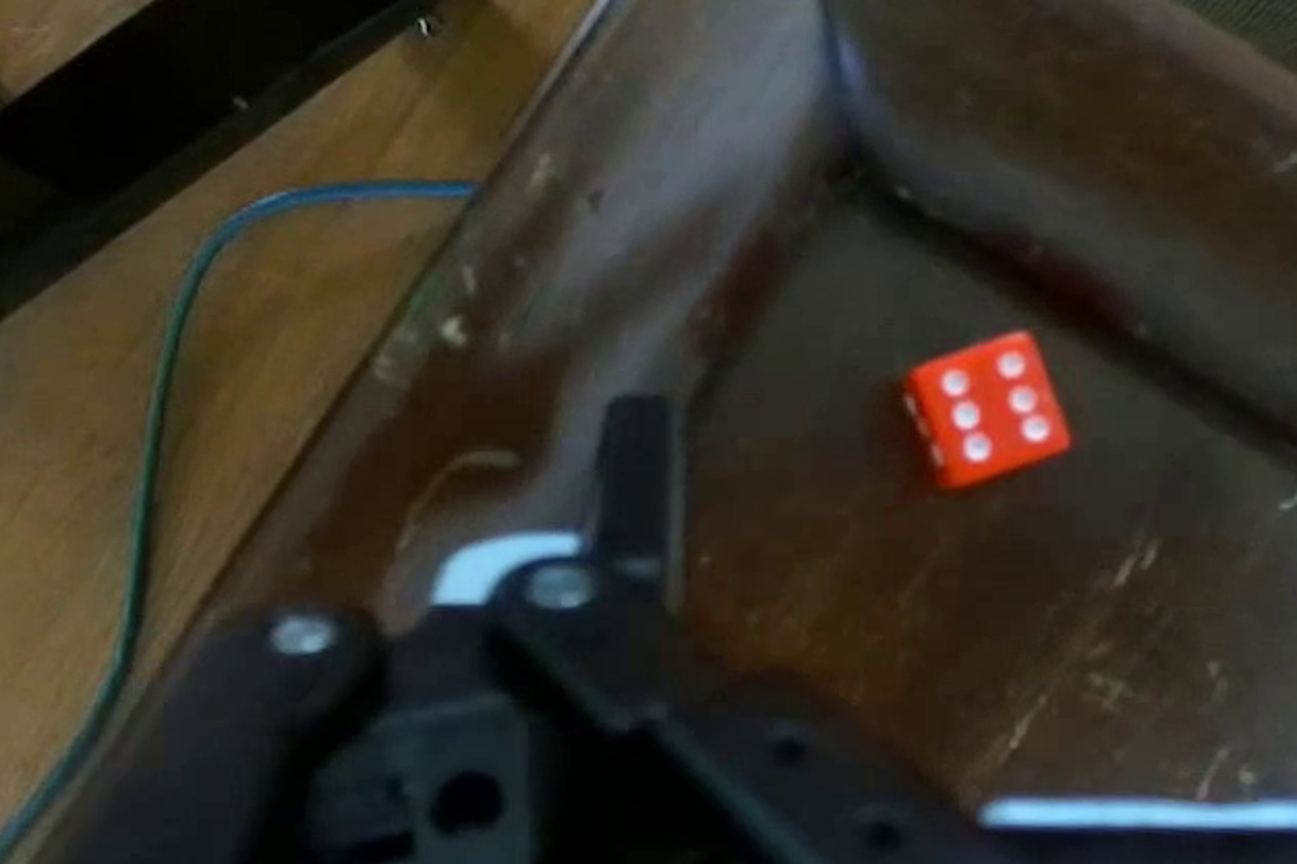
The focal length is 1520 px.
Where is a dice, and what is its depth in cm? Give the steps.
Location: (981, 398)
Edges: (920, 433), (1049, 388)
Size in pixels = √((1049 − 920)² + (433 − 388)²) = 137 px
True size ≈ 1.6 cm
Depth = focal length × true size ÷ size in pixels = 1520 × 1.6 ÷ 137 = 17.8 cm
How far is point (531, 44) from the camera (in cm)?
87.3
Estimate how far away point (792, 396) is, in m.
0.192
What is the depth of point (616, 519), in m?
0.132
